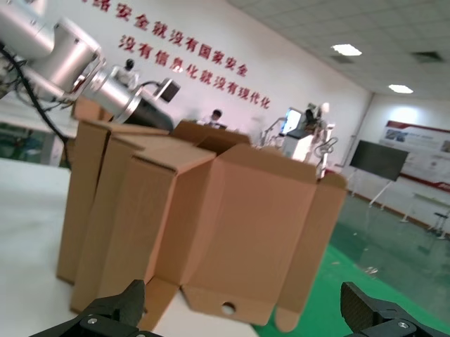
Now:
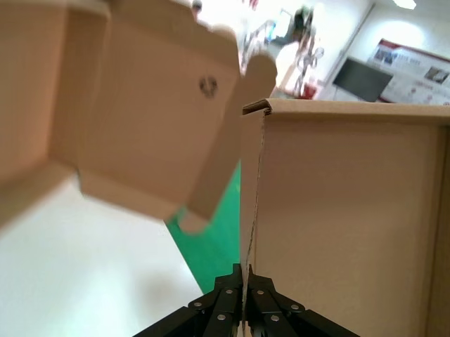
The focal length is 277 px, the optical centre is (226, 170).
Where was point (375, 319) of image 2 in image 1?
out of view
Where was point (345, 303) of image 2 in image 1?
out of view
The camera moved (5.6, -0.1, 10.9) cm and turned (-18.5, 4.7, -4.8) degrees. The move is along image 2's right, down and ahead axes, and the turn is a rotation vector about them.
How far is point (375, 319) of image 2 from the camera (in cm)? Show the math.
Match in image 1: out of view, so can't triangulate
Depth ≈ 24.4 cm
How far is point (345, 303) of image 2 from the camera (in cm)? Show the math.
Match in image 1: out of view, so can't triangulate
Depth ≈ 23.4 cm
